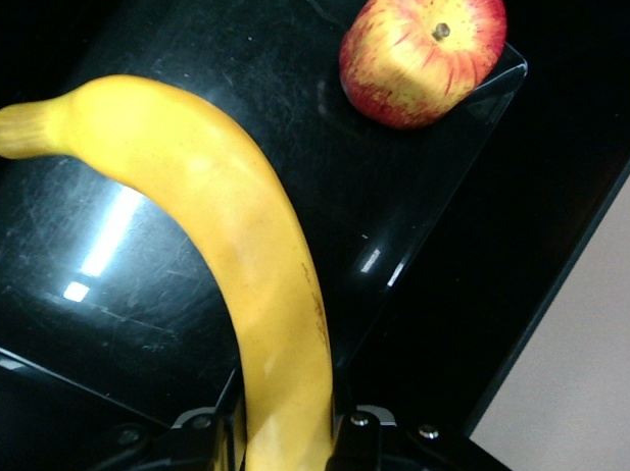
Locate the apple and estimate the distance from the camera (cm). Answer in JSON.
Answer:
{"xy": [425, 55], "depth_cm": 16.7}

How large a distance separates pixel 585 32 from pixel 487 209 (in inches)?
3.96

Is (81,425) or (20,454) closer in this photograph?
(20,454)

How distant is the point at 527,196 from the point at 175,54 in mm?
188

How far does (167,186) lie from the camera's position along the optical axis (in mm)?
121

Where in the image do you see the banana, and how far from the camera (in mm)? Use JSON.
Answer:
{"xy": [258, 289], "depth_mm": 127}

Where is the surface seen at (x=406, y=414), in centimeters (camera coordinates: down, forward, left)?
(8.1, 17.8, -4.2)

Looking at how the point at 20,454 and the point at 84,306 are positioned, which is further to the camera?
the point at 84,306

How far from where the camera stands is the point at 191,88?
20.5 centimetres

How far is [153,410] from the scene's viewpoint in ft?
0.707

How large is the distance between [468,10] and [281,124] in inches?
4.04

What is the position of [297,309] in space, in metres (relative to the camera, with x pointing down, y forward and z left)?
(0.024, 0.131, 0.006)

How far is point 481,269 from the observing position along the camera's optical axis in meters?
0.186

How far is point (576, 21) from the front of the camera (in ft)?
0.651

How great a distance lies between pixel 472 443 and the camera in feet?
0.338

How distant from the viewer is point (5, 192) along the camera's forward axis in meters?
0.194

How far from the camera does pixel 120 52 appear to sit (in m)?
0.197

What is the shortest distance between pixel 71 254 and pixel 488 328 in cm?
20.2

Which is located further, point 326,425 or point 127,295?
point 127,295
